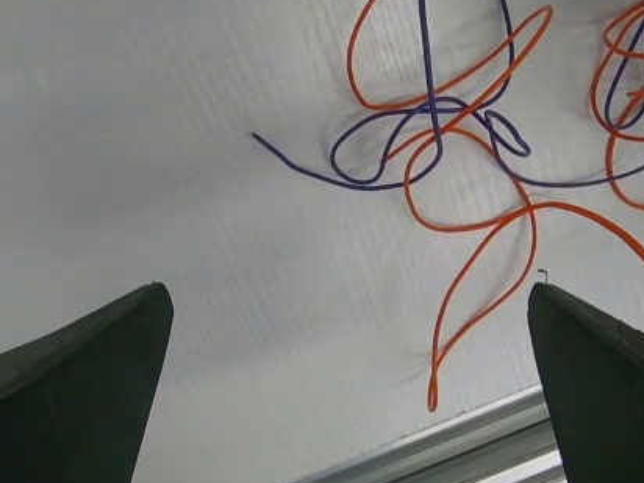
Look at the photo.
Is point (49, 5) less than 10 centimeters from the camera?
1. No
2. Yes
1
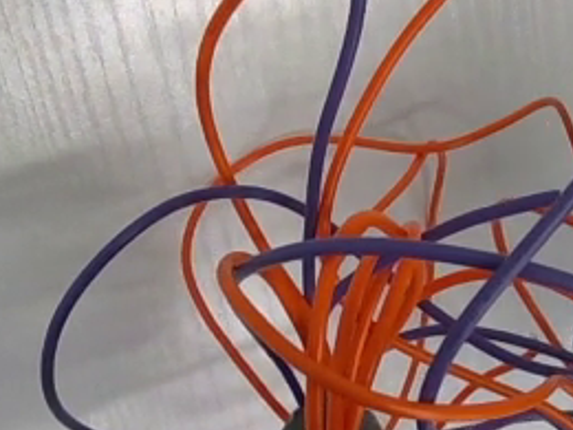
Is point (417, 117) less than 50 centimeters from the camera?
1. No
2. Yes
2
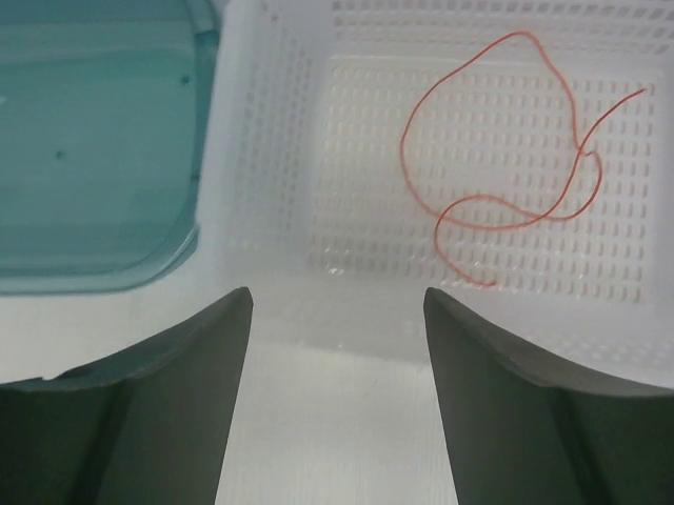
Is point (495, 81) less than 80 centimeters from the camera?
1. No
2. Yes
2
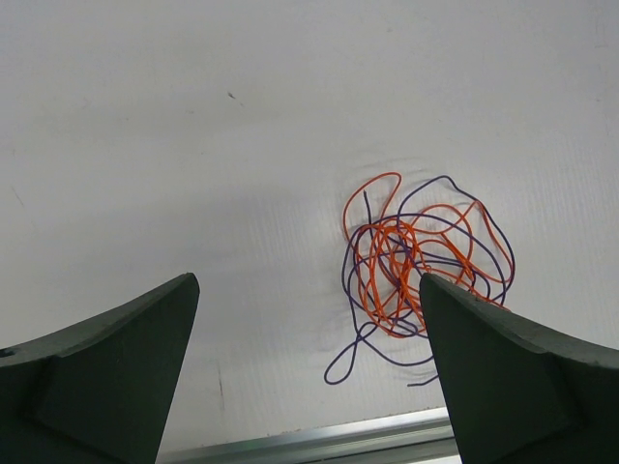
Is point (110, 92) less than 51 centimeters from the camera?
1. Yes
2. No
1
